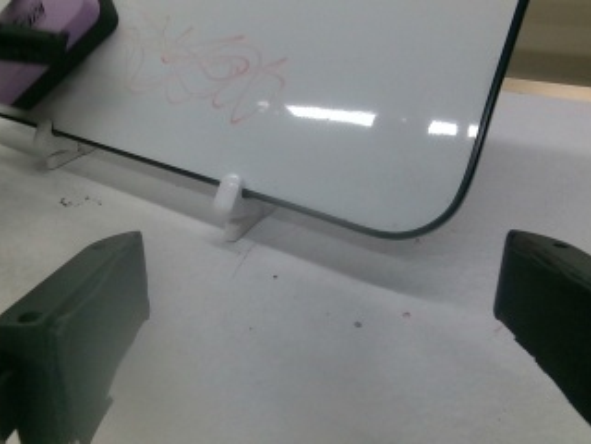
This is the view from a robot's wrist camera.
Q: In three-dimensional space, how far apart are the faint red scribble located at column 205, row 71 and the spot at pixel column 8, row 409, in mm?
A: About 201 millimeters
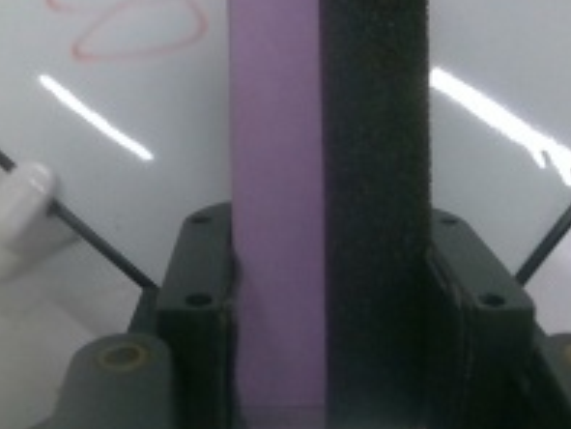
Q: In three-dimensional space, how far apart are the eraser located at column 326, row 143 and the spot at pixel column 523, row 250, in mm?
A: About 87 millimeters
